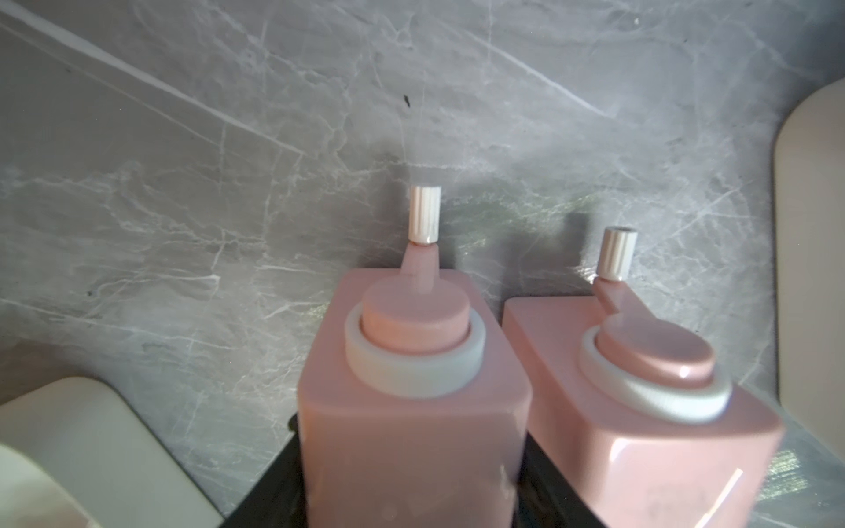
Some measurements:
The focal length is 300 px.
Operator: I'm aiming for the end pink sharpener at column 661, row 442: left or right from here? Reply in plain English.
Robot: The answer is right.
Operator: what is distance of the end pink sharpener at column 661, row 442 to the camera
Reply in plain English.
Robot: 7.3 cm.
